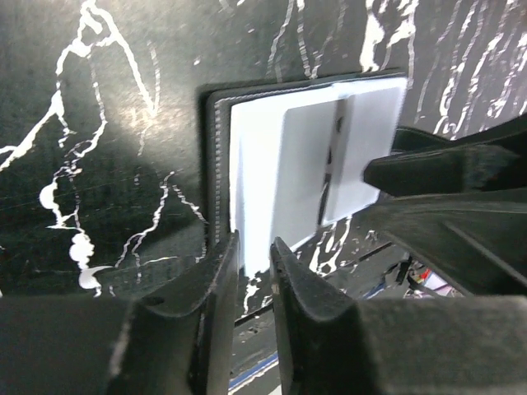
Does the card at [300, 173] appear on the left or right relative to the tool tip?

Right

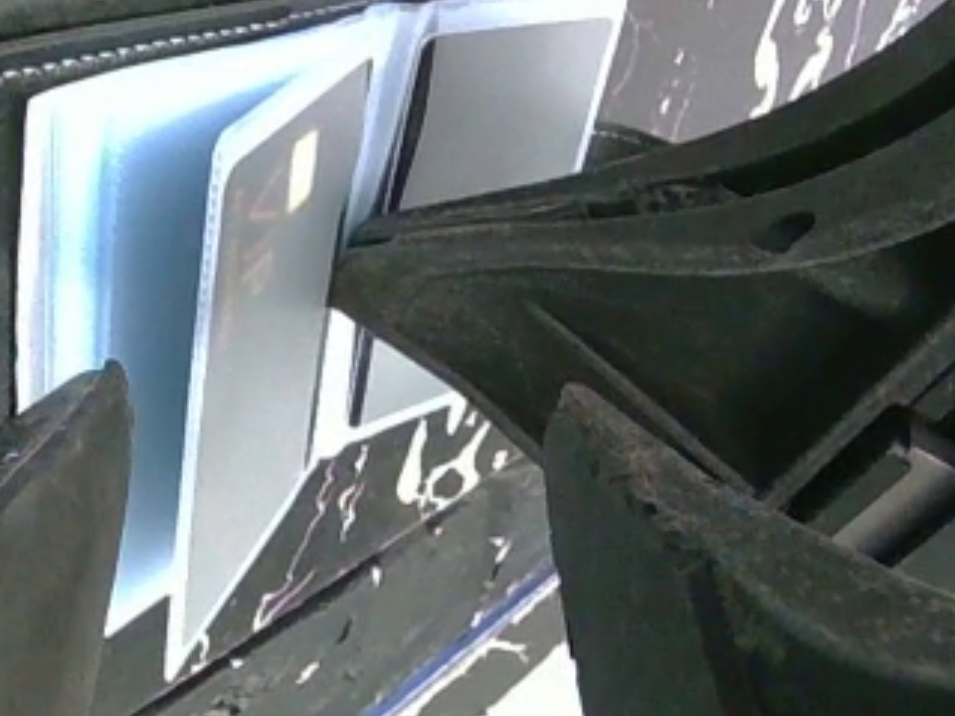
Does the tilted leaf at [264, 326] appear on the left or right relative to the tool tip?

Left

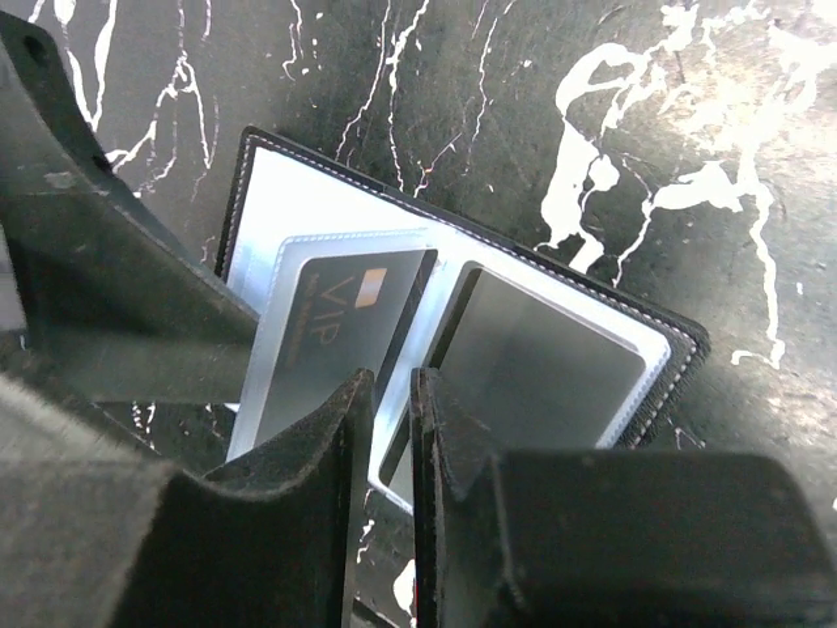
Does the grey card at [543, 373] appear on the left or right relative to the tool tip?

Right

